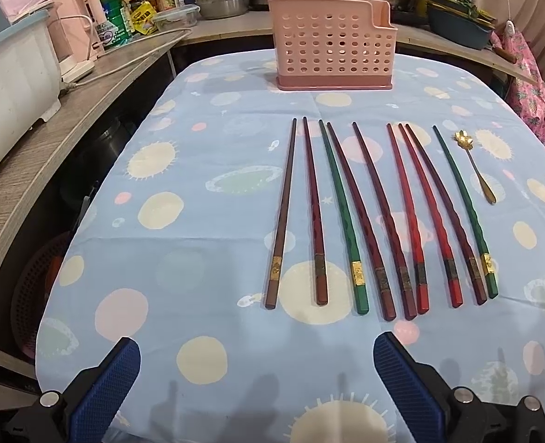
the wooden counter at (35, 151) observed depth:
269 mm
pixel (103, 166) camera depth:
539 mm
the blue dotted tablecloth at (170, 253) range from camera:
227 mm
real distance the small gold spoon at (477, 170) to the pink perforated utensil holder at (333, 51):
249 mm
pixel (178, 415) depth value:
145 mm
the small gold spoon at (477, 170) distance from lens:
271 mm
